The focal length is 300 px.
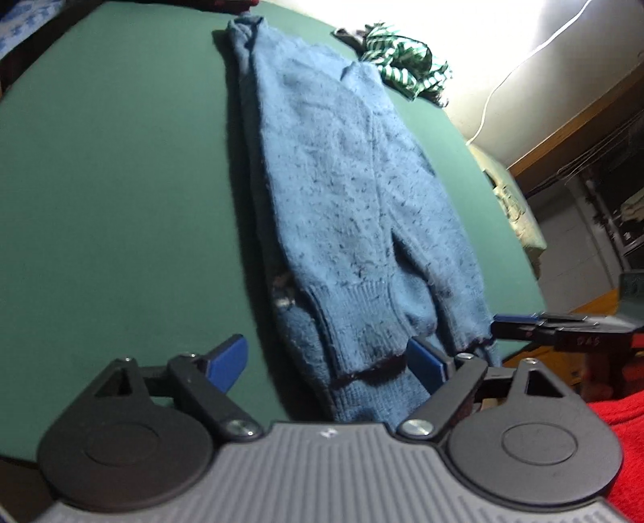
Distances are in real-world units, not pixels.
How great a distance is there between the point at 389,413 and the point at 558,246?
9.353 ft

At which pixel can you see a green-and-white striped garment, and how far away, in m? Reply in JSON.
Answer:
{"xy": [407, 60], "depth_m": 0.488}

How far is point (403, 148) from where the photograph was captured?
0.337m

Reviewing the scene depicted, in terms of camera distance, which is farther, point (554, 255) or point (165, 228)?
point (554, 255)

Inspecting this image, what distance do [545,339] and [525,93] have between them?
117.5 cm

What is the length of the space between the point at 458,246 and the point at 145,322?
28.8 cm

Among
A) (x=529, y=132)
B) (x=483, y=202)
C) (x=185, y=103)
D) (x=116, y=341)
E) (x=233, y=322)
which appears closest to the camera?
(x=116, y=341)

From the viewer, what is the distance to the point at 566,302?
2.063 metres

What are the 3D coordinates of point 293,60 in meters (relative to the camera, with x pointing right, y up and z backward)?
(-0.047, 0.257, -0.304)

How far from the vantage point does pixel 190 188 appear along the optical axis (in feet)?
0.612

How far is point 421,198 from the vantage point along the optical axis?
0.307 meters

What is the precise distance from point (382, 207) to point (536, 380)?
20.4 cm

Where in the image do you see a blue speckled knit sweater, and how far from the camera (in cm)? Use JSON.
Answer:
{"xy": [342, 181], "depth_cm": 24.3}

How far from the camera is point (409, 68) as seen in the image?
1.671 ft

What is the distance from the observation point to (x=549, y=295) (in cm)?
220.3

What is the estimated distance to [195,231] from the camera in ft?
0.575

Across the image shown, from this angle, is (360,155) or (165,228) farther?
(360,155)

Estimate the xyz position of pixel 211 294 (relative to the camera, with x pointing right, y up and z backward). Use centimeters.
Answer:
(-7.0, -1.5, -16.4)

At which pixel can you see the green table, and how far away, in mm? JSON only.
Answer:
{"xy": [120, 181], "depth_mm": 158}

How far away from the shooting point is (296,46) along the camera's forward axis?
1.233 feet
